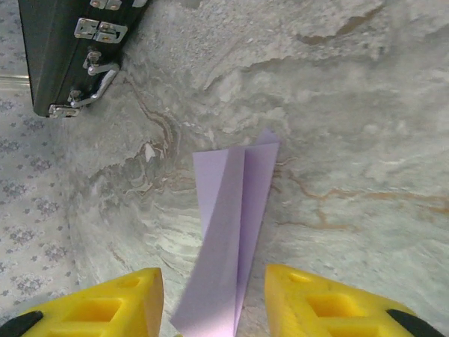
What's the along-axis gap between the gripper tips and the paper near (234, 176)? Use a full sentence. Along where the gripper points, the separation between its tips and the paper near (234, 176) is 83mm.
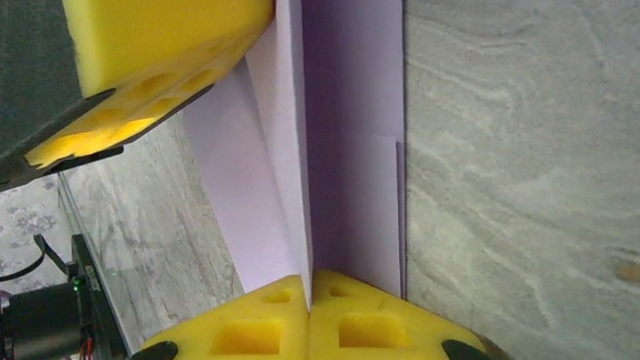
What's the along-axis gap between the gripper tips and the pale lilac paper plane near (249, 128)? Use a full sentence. Along where the gripper points, the separation between its tips and the pale lilac paper plane near (249, 128) is 40mm.
